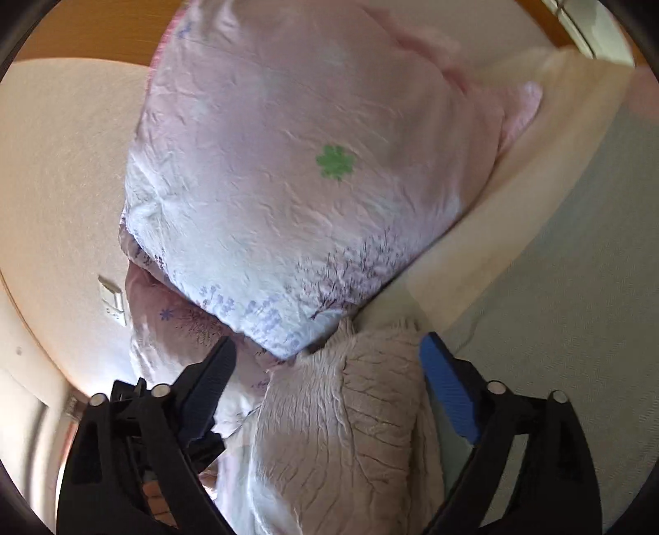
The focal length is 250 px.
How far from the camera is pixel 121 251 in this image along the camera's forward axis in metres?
0.398

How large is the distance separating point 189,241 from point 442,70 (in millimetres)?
317

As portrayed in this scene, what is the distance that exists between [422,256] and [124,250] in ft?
1.610

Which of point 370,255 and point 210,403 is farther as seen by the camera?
point 370,255

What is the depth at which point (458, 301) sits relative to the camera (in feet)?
0.477

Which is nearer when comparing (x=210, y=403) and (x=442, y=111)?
(x=210, y=403)

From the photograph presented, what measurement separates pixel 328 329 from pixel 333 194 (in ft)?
0.574

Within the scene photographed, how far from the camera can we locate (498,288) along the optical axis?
11.8 centimetres

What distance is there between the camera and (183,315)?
14.88 inches

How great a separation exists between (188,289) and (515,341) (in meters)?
0.359

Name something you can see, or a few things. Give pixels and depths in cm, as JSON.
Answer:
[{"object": "white wall switch", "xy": [112, 305], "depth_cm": 51.3}, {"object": "garment", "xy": [288, 173], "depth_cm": 18.5}]

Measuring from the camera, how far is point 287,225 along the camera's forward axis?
0.216 metres

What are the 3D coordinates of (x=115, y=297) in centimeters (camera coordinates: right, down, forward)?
(-56.7, 7.6, 49.3)

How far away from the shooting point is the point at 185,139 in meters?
0.181

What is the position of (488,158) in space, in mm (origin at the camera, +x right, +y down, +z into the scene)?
(131, -92, 165)

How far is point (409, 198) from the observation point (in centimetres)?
18.9

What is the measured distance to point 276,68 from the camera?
0.143 metres
